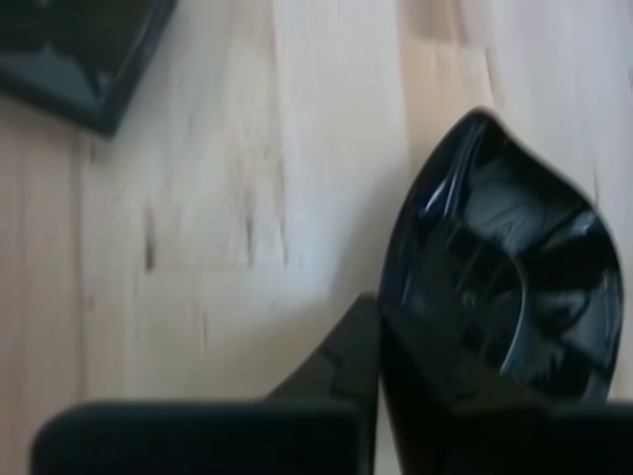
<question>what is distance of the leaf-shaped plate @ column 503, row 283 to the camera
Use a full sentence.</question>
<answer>Relative to the camera, the leaf-shaped plate @ column 503, row 283 sits at a depth of 12.8 cm.</answer>
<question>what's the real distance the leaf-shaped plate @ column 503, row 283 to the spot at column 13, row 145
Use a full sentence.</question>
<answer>The segment joining the leaf-shaped plate @ column 503, row 283 and the spot at column 13, row 145 has a length of 13.9 cm.</answer>
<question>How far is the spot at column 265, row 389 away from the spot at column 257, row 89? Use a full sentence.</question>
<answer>distance from the spot at column 265, row 389 to the spot at column 257, row 89 is roughly 8.8 cm</answer>
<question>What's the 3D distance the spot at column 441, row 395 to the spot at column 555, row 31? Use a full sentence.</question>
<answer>distance from the spot at column 441, row 395 to the spot at column 555, row 31 is roughly 17.8 cm</answer>
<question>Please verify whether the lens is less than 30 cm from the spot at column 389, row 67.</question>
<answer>Yes.</answer>
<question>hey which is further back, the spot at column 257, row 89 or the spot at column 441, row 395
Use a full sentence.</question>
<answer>Of the spot at column 257, row 89 and the spot at column 441, row 395, the more remote from the camera is the spot at column 257, row 89.</answer>
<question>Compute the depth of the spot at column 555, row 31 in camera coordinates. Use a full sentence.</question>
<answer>Judging by eye, the spot at column 555, row 31 is 17.4 cm from the camera.</answer>
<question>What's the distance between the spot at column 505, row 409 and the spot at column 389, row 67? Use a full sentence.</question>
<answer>The spot at column 389, row 67 lies at a distance from the spot at column 505, row 409 of about 13.0 cm.</answer>
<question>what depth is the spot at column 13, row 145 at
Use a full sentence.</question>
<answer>Seen from the camera, the spot at column 13, row 145 lies at a depth of 11.1 cm.</answer>
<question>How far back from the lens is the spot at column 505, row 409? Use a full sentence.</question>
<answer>The camera is separated from the spot at column 505, row 409 by 4.2 cm.</answer>
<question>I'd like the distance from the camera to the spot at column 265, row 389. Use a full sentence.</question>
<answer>The spot at column 265, row 389 has a depth from the camera of 12.0 cm.</answer>
